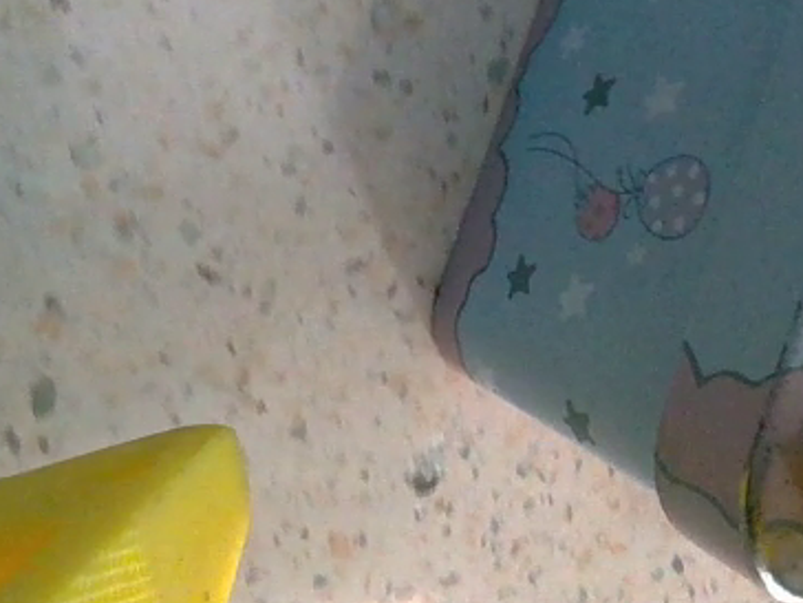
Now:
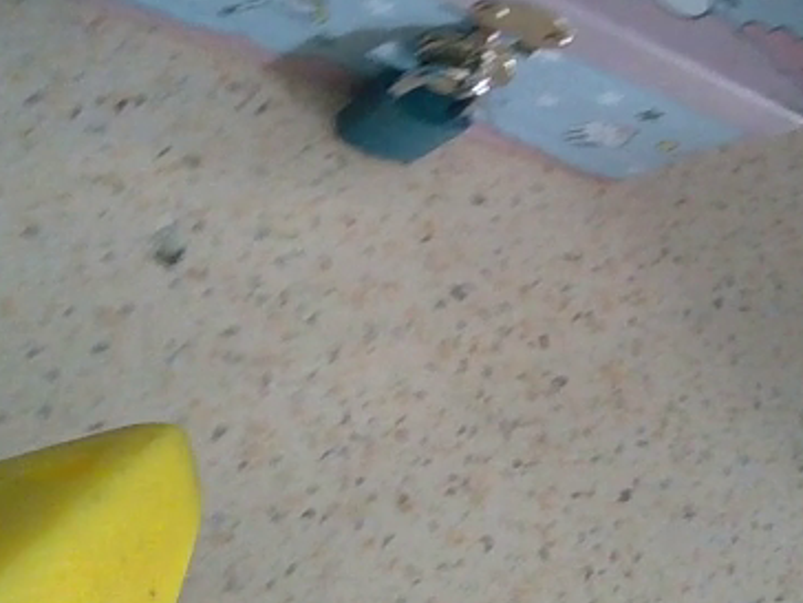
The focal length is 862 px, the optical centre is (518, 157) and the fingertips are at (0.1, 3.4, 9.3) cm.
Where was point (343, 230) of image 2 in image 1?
[602, 479]
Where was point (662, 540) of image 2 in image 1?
out of view
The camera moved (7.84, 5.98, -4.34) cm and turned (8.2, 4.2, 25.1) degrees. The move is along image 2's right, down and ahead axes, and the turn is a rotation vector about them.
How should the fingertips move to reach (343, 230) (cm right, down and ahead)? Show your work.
Match in image 1: (602, 479)
Lens distortion: small
Corrected for the turn = (602, 479) rotated by (-8.2, -4.2, -25.1) degrees = (706, 563)
Shift in x = 706 − 343 = 363 px
Pixels from centre = 706 − 518 = 188 px
Depth = (focal length × move right − pixels from centre × move ahead) ÷ shift = (862 × 7.84 − 188 × (-4.34)) ÷ 363 = (6758.08 − (-815.92)) ÷ 363 = 7574 ÷ 363 = 20.9 cm
Right of the camera = (x − centre x) × depth ÷ focal length = (343 − 518) × 20.9 ÷ 862 = -4.2 cm
Down from the camera = (y − centre y) × depth ÷ focal length = (230 − 157) × 20.9 ÷ 862 = 1.8 cm
From the fingertips = (right, down, depth) − fingertips = (-4.2, 1.8, 20.9) − (0.1, 3.4, 9.3) = (-4.3, -1.6, 11.6) cm
If I closed now, would that point be between the fingertips? no
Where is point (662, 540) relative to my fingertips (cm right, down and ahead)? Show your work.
Match in image 1: out of view, so can't triangulate
Estimated depth ≈ 23.8 cm
Right of the camera = (x − centre x) × depth ÷ focal length = (662 − 518) × 23.8 ÷ 862 = 4.0 cm
Down from the camera = (y − centre y) × depth ÷ focal length = (540 − 157) × 23.8 ÷ 862 = 10.6 cm
From the fingertips = (right, down, depth) − fingertips = (4.0, 10.6, 23.8) − (0.1, 3.4, 9.3) = (3.9, 7.2, 14.5) cm
If I closed now, would that point be between the fingertips? no
